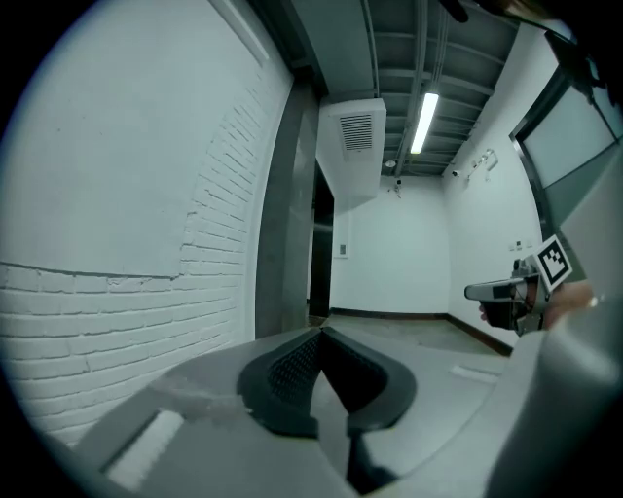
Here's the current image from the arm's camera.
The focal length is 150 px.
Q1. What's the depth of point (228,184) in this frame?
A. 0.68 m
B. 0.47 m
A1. A

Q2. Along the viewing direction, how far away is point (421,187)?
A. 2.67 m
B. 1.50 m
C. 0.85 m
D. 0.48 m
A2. A

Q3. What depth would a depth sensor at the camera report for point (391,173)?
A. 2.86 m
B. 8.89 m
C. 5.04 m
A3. A

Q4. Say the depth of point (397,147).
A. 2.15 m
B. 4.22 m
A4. A

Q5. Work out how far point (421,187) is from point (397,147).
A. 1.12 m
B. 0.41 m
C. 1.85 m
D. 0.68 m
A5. A

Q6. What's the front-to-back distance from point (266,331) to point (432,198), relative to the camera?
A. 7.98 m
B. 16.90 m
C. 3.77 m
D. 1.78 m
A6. D

